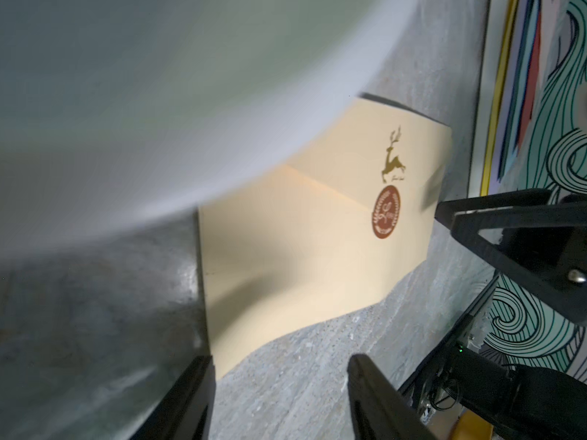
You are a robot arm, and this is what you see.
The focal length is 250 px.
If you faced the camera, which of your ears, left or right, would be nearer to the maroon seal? Left.
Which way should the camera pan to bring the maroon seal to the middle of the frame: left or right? Right.
